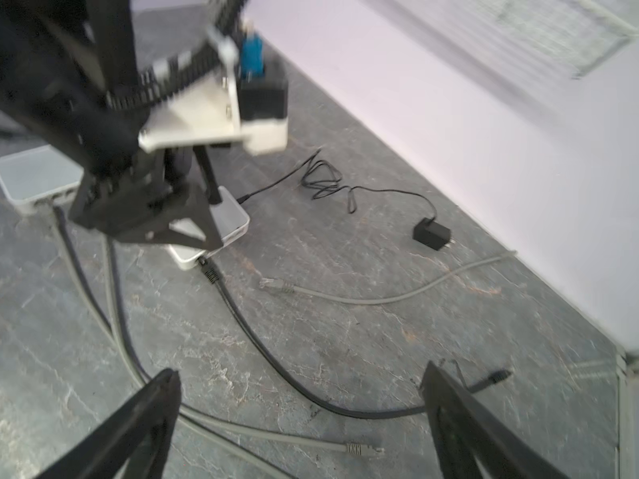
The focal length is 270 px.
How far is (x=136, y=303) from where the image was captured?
0.946 ft

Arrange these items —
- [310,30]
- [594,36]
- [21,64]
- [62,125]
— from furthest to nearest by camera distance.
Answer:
[310,30]
[594,36]
[62,125]
[21,64]

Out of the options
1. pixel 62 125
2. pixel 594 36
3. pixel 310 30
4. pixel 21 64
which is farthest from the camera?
pixel 310 30

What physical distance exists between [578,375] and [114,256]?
27.22 inches

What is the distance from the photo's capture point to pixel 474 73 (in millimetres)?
471

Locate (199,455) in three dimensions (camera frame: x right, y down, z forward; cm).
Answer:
(-11.4, 18.9, 25.0)

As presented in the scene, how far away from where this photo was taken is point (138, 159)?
15.3 centimetres

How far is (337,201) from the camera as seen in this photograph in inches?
18.22

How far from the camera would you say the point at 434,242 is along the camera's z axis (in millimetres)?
470

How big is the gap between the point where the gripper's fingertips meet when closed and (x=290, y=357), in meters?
0.240

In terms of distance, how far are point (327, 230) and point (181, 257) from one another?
0.705 feet

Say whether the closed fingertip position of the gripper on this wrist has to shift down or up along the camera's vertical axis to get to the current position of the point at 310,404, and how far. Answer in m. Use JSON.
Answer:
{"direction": "down", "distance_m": 0.124}

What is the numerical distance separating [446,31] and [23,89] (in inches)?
22.26

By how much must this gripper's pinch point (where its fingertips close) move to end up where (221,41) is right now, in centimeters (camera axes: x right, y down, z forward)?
(-4.2, -14.1, 3.3)

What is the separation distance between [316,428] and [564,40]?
1.534 feet

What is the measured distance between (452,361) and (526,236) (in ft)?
1.022

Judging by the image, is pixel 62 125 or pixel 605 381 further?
pixel 605 381

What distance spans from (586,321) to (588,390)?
13.1 cm

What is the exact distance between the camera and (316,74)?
0.624 meters

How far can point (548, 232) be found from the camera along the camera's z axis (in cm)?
52.4

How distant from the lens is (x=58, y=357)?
0.803 ft

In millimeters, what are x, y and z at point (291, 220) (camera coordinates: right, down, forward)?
(-44, -28, 412)

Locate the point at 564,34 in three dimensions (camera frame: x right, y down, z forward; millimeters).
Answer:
(254, -202, 291)

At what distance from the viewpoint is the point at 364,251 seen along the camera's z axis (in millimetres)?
431

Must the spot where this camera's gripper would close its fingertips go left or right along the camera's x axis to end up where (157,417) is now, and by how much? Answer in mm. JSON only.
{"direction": "left", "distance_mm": 41}

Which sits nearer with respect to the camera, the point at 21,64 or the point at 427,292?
the point at 21,64
